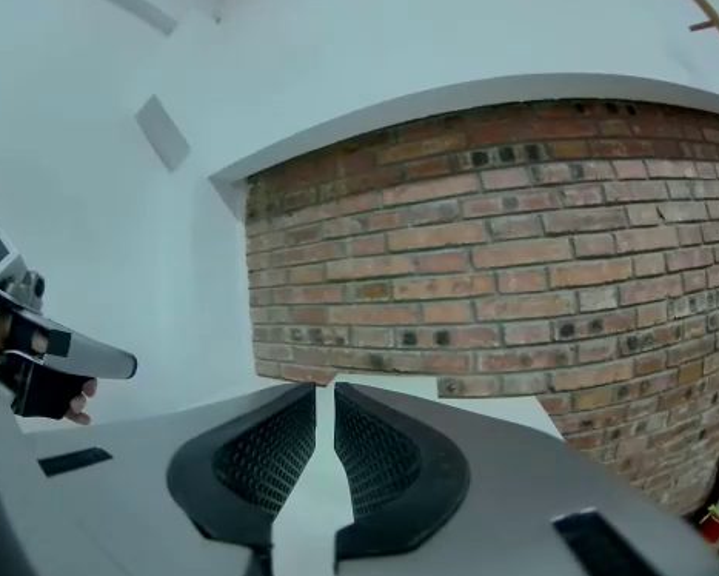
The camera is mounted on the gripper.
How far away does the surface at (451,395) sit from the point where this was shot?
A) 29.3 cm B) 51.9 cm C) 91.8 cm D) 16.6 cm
B) 51.9 cm
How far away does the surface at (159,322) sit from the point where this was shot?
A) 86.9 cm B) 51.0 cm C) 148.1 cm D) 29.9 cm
B) 51.0 cm
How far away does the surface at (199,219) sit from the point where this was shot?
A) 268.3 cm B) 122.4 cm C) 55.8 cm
C) 55.8 cm
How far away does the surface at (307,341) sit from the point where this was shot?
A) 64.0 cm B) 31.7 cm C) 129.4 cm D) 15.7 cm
A) 64.0 cm
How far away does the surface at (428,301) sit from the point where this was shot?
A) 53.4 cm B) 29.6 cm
A) 53.4 cm
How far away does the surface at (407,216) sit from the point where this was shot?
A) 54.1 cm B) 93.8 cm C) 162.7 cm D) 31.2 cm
A) 54.1 cm
